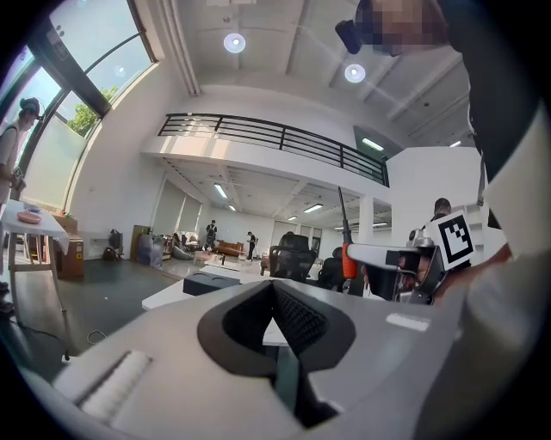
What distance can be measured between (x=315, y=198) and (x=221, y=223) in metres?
3.961

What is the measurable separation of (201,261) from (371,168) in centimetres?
659.2

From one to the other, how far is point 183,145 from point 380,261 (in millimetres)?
3280

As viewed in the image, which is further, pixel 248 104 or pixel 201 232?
pixel 201 232

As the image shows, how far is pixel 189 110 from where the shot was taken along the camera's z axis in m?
2.612

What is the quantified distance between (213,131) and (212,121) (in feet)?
1.132

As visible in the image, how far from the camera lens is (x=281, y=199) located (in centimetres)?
471.9

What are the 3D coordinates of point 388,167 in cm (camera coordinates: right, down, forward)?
(338.9, -150.3, 292.2)

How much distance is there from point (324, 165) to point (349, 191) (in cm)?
87.1

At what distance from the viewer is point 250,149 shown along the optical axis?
236.7 cm

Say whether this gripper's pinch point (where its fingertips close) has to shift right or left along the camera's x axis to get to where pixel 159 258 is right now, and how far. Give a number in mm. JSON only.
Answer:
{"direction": "left", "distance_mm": 3245}

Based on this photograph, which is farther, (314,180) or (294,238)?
(314,180)

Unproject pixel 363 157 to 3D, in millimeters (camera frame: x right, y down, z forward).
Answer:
(2648, -1776, 3149)

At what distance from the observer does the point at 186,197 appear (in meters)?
4.886

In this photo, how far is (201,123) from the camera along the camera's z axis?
8.251 feet

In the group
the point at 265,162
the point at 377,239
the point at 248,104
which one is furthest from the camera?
the point at 377,239

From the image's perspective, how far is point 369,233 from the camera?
257.7 cm

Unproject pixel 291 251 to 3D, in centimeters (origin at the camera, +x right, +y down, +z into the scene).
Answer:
(19.3, 35.6, 134.8)

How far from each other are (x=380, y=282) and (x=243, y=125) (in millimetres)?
3486

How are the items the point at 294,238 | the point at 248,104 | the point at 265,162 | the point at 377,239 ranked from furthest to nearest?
the point at 377,239 > the point at 248,104 > the point at 265,162 > the point at 294,238

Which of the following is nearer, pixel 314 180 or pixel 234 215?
pixel 314 180

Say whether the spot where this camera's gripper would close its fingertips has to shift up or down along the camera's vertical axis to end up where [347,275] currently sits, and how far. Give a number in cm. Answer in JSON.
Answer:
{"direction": "down", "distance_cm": 3.2}

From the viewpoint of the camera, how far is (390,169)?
2864mm

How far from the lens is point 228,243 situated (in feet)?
17.663

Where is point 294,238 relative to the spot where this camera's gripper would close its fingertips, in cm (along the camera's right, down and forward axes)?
(22.7, 17.0, 128.1)

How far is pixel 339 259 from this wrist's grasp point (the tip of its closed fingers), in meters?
1.576

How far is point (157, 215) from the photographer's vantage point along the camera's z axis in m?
3.240
